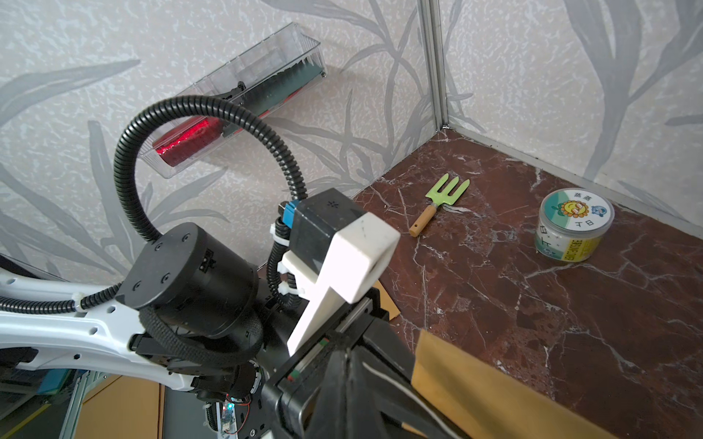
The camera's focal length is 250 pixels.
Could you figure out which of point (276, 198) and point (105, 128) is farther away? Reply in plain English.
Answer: It's point (276, 198).
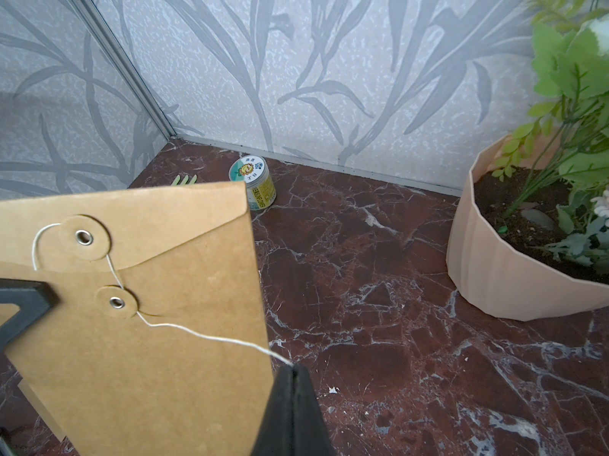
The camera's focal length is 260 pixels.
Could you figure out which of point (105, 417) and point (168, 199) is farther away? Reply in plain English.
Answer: It's point (105, 417).
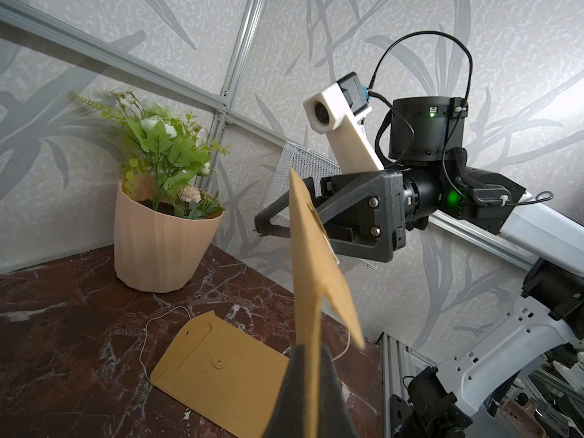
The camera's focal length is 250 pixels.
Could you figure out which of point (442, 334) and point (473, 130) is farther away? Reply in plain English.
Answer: It's point (442, 334).
